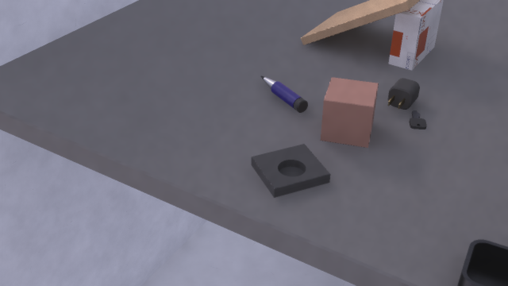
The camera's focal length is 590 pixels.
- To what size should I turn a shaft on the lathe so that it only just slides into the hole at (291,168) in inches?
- 1.1 inches
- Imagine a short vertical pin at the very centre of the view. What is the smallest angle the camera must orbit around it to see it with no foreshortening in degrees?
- 35°
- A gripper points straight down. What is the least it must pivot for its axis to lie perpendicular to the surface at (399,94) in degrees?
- 88°
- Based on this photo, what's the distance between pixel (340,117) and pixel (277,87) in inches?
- 4.6 inches
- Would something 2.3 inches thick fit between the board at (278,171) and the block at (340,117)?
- No
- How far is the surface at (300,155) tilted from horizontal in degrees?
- 0°
